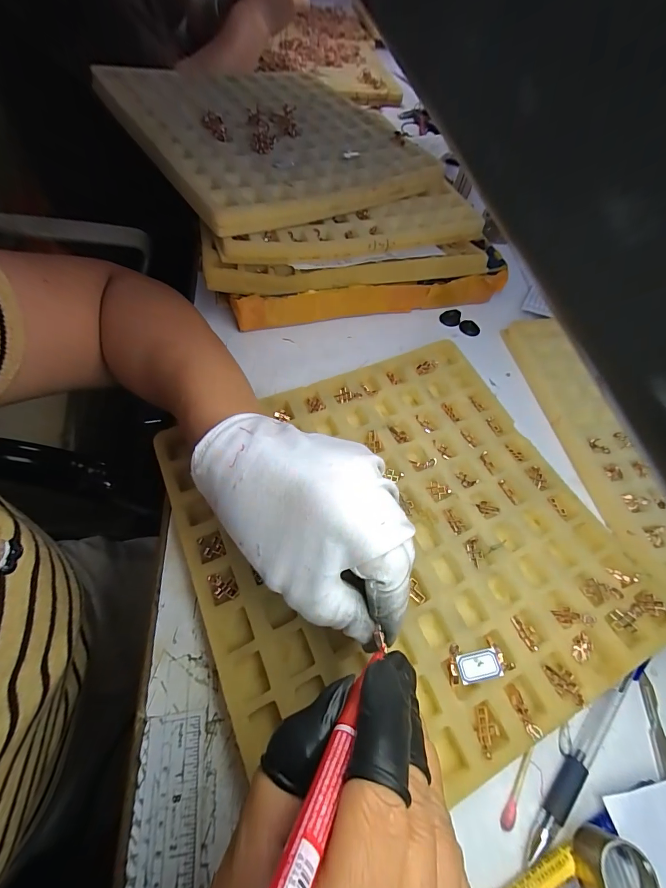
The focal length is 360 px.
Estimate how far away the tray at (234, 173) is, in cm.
36.4
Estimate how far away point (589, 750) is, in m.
0.192
